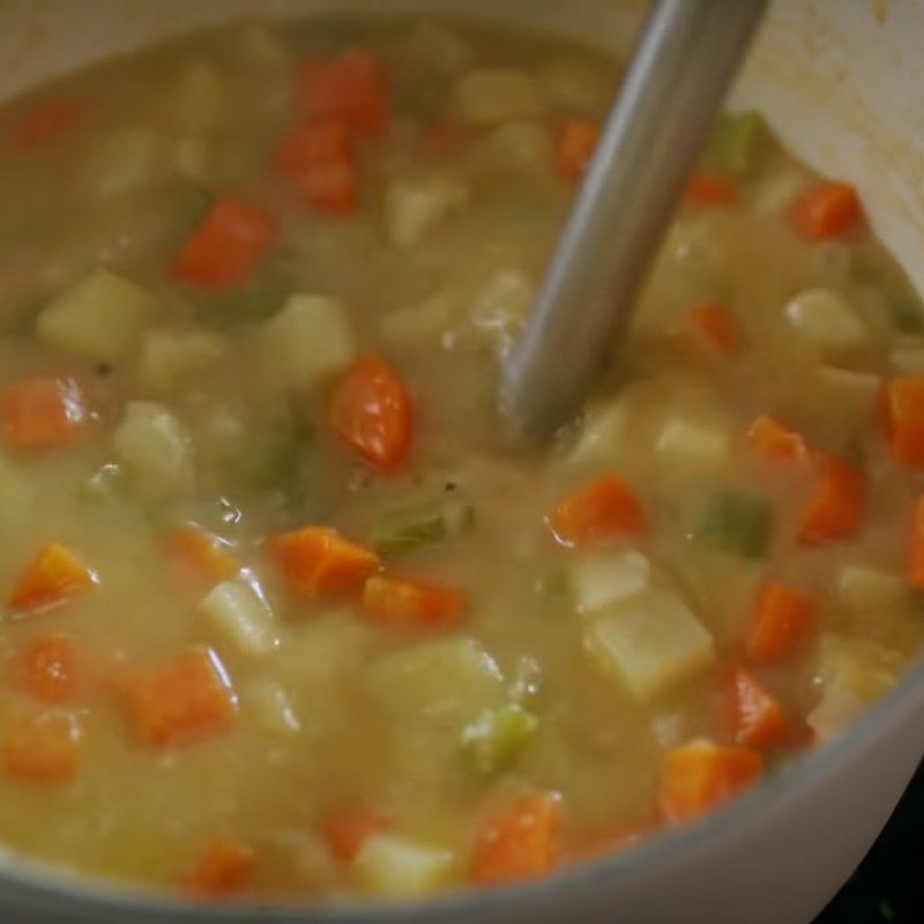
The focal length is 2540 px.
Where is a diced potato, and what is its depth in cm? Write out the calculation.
Location: (437, 682)
Opposite edges: (369, 686), (501, 677)
Size in the image = √((501 − 369)² + (686 − 677)²) = 132 px
True size ≈ 1.9 cm
Depth = focal length × true size / size in the image = 2540 × 1.9 / 132 = 36.6 cm
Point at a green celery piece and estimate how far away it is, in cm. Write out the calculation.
Location: (422, 526)
Opposite edges: (372, 541), (474, 511)
Size in the image = √((474 − 372)² + (541 − 511)²) = 106 px
True size ≈ 1.6 cm
Depth = focal length × true size / size in the image = 2540 × 1.6 / 106 = 38.3 cm
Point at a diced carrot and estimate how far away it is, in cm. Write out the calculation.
Location: (180, 699)
Opposite edges: (128, 714), (230, 686)
Size in the image = √((230 − 128)² + (714 − 686)²) = 106 px
True size ≈ 1.5 cm
Depth = focal length × true size / size in the image = 2540 × 1.5 / 106 = 35.9 cm
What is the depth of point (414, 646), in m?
0.375
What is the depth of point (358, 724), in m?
0.365
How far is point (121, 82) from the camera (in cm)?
48.1
